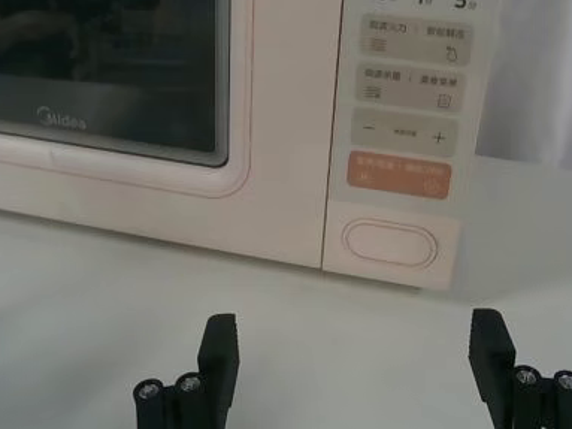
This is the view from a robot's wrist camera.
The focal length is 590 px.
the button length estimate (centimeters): 6
